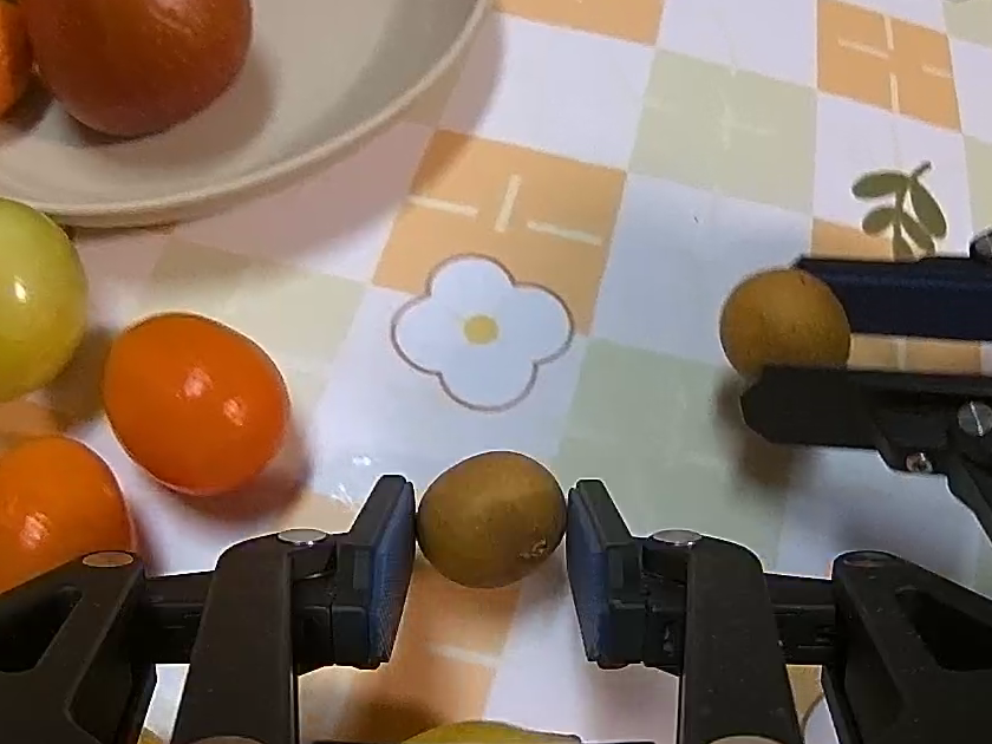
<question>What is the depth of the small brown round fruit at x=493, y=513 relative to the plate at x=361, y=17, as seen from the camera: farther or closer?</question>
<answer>closer</answer>
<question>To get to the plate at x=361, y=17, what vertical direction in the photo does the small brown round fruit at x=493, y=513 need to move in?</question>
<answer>up</answer>
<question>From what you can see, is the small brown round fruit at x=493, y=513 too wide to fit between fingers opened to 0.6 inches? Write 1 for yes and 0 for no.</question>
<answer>1</answer>
